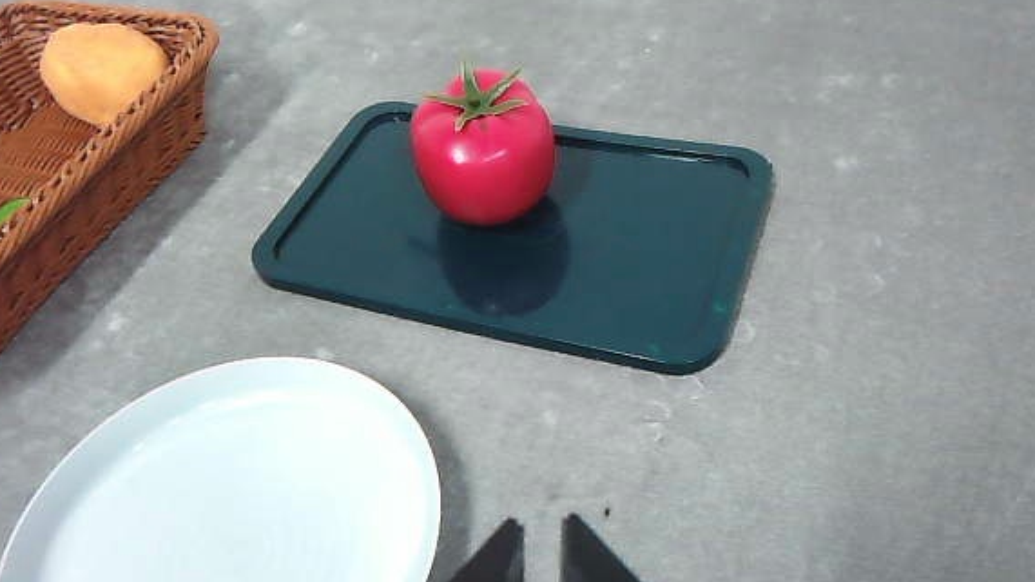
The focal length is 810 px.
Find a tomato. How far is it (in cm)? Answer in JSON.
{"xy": [484, 147], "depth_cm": 41.2}
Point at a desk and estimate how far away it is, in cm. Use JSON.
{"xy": [885, 463], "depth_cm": 34.6}
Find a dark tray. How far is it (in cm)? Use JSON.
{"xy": [635, 278], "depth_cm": 42.0}
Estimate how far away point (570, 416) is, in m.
0.377
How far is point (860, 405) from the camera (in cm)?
36.5
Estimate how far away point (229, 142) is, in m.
0.537
